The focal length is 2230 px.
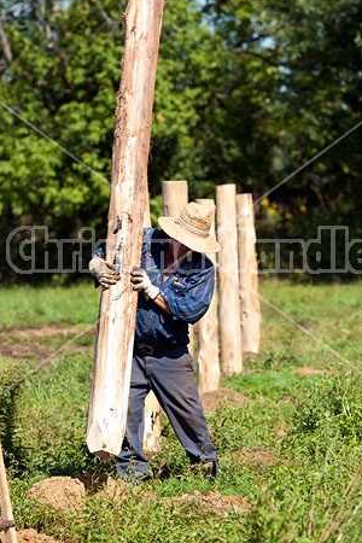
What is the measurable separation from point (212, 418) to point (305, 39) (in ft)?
113

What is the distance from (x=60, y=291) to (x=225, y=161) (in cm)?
1456

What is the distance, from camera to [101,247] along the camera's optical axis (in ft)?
48.6

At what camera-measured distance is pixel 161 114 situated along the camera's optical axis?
166 feet

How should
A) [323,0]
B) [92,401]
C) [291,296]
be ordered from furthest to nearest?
[323,0] > [291,296] > [92,401]

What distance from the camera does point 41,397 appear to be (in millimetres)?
20787

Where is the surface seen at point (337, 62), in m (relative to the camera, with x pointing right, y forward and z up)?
(3.73, 53.02, 4.99)

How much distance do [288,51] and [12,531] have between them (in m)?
42.3

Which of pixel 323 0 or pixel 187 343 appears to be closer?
pixel 187 343

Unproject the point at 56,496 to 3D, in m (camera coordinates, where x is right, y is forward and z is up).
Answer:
(-0.76, 13.51, -1.36)

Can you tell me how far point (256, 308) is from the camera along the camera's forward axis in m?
27.7

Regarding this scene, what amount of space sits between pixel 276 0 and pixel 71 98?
5874 millimetres

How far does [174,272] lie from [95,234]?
133ft

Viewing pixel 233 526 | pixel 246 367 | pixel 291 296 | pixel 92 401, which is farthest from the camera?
pixel 291 296

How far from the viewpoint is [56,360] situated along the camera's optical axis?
2565 centimetres

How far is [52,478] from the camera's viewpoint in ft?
45.9

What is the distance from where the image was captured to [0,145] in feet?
169

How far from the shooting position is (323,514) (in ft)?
36.2

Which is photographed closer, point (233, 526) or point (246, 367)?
point (233, 526)

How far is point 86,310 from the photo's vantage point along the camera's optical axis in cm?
3802

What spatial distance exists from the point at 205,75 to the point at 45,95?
3.98 m

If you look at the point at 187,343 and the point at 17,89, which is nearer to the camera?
the point at 187,343

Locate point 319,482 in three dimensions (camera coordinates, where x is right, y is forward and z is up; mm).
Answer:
(758, 12211, -1155)
